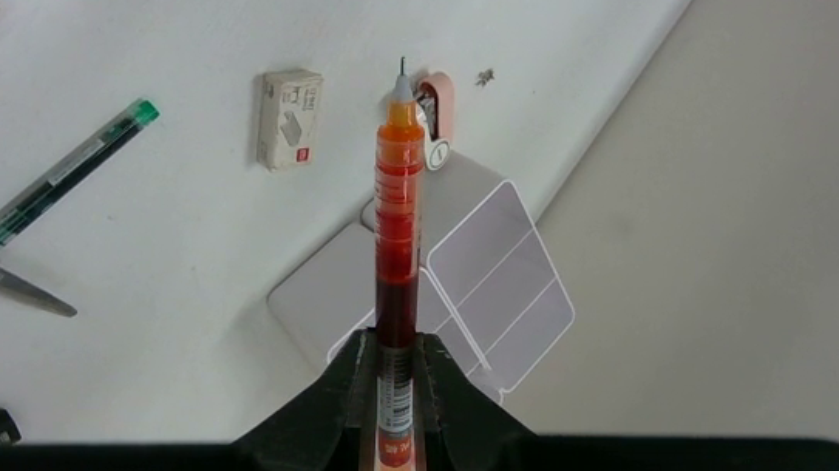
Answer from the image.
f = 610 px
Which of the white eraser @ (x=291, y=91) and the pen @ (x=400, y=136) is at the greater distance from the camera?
The white eraser.

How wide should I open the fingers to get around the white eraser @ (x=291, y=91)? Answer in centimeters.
Approximately 3.2 cm.

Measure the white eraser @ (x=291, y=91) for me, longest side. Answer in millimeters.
Approximately 54 mm.

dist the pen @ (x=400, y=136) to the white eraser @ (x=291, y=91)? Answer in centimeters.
Approximately 23.4 cm.

